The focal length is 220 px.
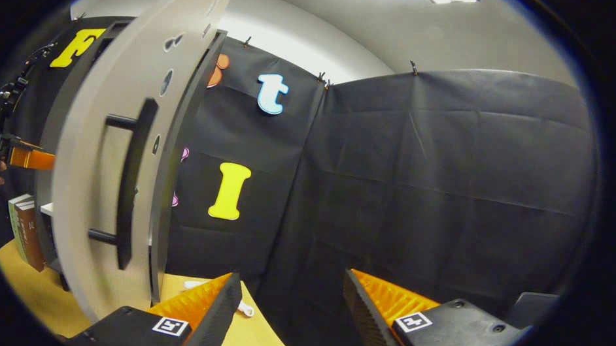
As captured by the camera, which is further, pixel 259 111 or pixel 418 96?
pixel 259 111

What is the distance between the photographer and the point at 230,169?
3.148 ft

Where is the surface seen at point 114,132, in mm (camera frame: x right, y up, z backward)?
(-160, 41, -116)

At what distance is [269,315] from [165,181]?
1.236m

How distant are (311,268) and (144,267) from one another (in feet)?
2.774

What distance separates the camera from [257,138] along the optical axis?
3.387 feet

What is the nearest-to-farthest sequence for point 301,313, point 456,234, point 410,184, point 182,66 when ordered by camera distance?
point 182,66 → point 456,234 → point 410,184 → point 301,313

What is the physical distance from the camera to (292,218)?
1.144 m

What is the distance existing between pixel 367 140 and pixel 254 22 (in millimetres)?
1182

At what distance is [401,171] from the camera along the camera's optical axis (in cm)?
82.7

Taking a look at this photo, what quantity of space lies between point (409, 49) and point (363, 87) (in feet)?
4.638

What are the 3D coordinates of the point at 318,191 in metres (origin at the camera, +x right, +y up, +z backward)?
(0.054, -0.109, -1.079)

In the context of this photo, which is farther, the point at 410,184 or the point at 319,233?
the point at 319,233

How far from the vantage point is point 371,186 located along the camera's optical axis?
35.50 inches

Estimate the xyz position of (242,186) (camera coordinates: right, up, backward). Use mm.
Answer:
(-329, -76, -1012)

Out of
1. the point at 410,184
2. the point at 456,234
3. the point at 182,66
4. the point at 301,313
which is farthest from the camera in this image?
the point at 301,313

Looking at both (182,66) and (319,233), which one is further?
(319,233)

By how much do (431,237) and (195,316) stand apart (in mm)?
812

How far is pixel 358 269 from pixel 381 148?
0.622 m

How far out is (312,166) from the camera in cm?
114.3

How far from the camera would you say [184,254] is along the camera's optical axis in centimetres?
83.7

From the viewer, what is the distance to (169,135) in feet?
1.208

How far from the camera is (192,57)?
0.306 m
